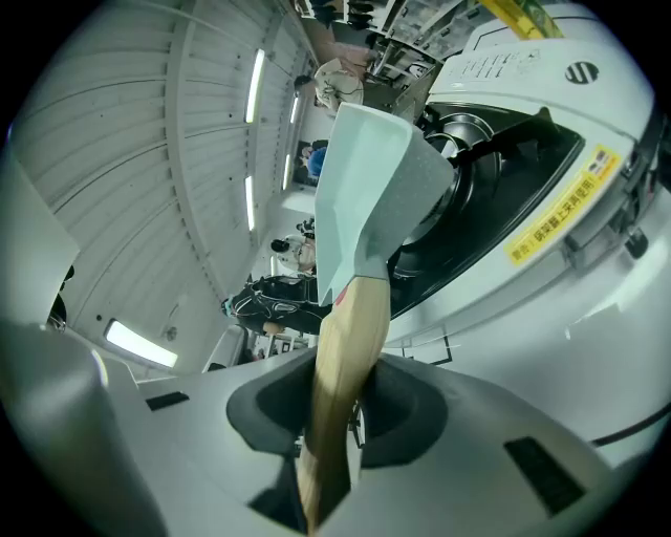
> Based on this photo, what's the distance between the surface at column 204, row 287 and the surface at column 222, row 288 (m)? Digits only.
0.43
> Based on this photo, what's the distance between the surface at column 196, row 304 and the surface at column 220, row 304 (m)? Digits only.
1.02
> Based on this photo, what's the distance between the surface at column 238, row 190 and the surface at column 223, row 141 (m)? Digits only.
1.23
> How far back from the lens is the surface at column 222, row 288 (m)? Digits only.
3.01
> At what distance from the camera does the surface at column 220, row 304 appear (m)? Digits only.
3.35
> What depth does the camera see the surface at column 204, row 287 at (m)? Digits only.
2.61
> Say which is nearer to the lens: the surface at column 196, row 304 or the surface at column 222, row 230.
surface at column 196, row 304
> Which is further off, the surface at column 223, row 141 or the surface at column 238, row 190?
surface at column 238, row 190
